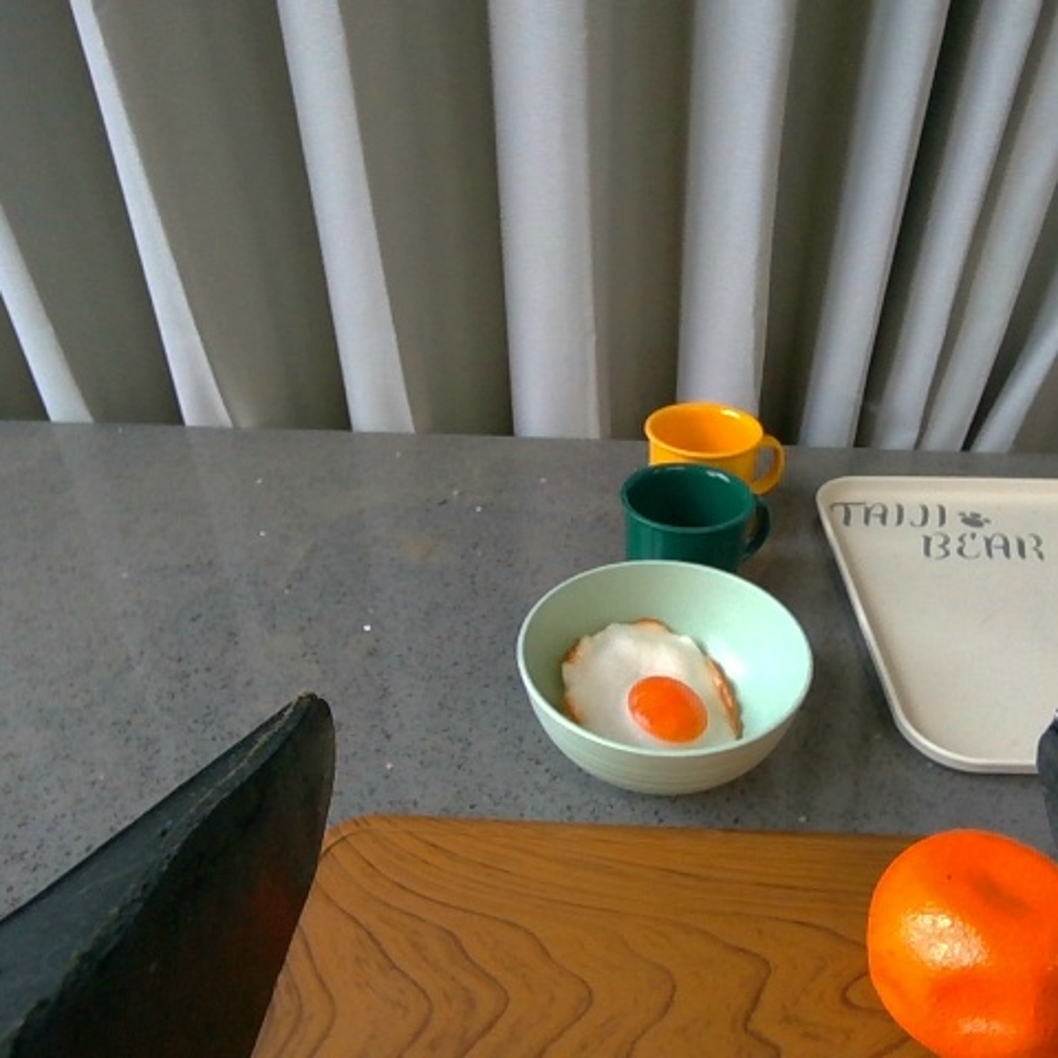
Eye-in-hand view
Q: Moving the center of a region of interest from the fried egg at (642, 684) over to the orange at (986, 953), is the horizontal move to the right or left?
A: right
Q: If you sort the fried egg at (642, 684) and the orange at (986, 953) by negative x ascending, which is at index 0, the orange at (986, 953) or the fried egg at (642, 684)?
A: the orange
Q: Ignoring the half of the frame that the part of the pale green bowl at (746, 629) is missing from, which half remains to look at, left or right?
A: right
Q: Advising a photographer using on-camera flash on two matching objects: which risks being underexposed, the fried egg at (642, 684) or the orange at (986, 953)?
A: the fried egg
